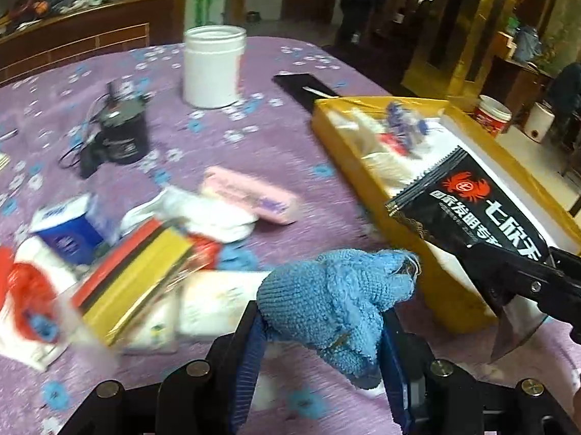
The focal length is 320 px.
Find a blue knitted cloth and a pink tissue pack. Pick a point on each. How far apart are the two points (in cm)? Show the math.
Blue knitted cloth: at (327, 303), depth ≈ 10.0 cm
Pink tissue pack: at (276, 204), depth ≈ 22.9 cm
Offset in the image plane ≈ 5.3 cm
Depth offset = 22.9 - 10.0 = 12.9 cm
Straight-line distance = sqrt(offset in the image plane^2 + depth offset^2) = sqrt(5.3^2 + 12.9^2) = 13.9 cm
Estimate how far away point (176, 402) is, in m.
0.063
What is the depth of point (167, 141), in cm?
33.1
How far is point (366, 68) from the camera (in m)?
2.702
